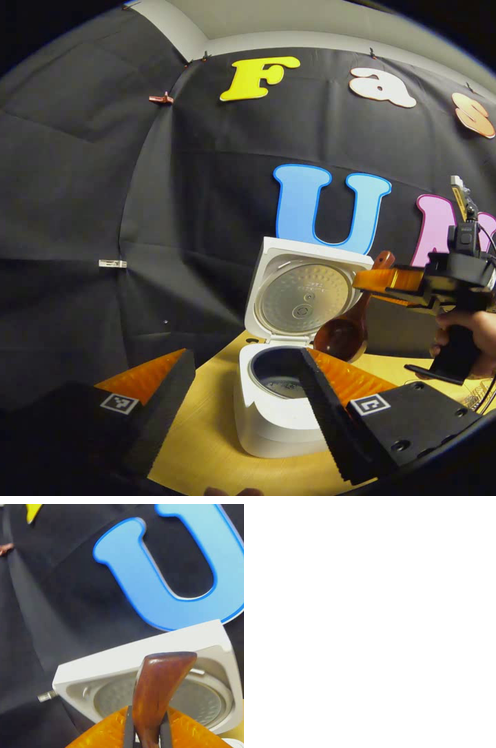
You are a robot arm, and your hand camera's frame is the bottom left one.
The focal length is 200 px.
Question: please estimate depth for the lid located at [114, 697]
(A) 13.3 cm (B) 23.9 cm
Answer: (B)

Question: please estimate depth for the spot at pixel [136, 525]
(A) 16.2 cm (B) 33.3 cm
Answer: (B)

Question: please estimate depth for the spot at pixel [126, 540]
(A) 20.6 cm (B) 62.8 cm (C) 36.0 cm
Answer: (C)

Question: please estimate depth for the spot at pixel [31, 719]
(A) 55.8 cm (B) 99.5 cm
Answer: (A)

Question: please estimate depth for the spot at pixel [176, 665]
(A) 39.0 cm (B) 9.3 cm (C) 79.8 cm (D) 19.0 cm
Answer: (B)

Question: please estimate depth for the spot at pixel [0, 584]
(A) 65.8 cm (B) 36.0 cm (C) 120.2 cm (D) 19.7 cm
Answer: (A)

